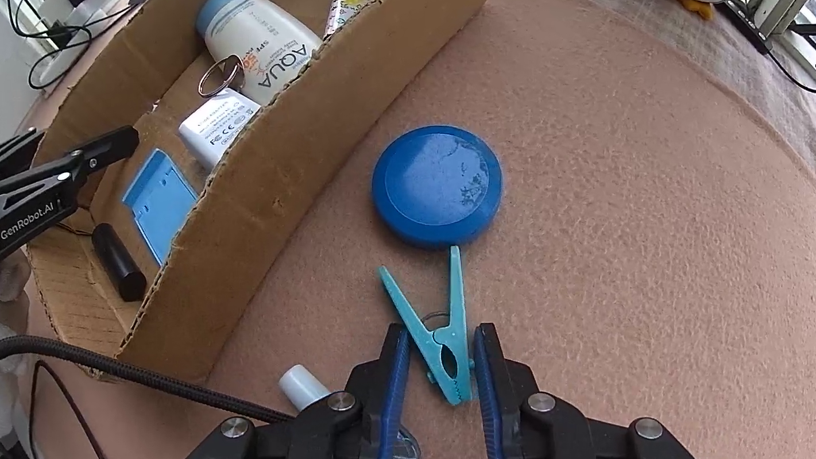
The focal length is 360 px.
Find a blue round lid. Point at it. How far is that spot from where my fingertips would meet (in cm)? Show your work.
Where the fingertips would meet: at (443, 340), depth ≈ 12.9 cm
Blue round lid: at (437, 179), depth ≈ 13.0 cm
Ahead = object depth - fingertip depth = 13.0 - 12.9 = 0.1 cm
Right of the fingertips ≈ -0.2 cm
Down from the fingertips ≈ -6.0 cm
Distance = sqrt(ahead^2 + right^2 + down^2) = sqrt(0.1^2 + (-0.2)^2 + (-6.0)^2) = 6.0 cm
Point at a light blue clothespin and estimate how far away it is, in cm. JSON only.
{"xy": [443, 347], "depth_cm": 12.1}
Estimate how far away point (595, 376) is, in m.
0.121
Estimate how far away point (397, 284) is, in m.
0.133
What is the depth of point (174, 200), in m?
0.132
